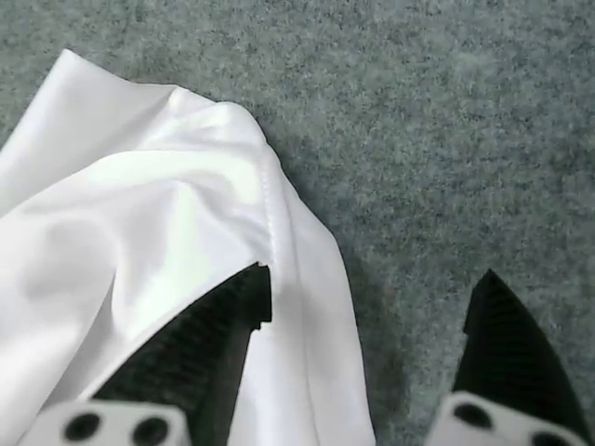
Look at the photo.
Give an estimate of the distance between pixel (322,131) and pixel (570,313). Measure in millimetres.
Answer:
116 mm
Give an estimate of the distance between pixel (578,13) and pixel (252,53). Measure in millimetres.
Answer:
128 mm
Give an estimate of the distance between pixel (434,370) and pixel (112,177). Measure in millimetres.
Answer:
146 mm
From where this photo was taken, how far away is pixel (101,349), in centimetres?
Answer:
16.9 cm
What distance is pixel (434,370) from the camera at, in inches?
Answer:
6.4 in
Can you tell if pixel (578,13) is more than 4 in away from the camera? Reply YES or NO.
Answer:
YES
